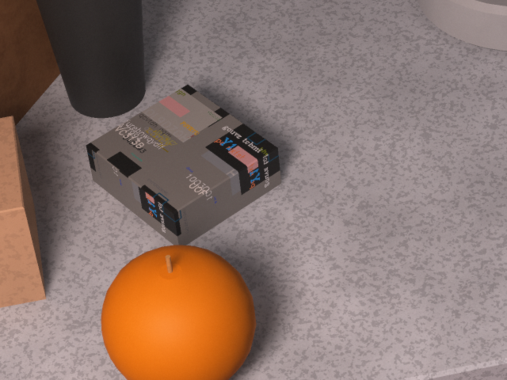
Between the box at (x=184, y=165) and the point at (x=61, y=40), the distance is 11.2cm.
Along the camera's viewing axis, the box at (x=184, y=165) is 95.8cm out.
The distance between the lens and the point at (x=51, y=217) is 97.9cm.
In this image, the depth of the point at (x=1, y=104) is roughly 102.0cm.
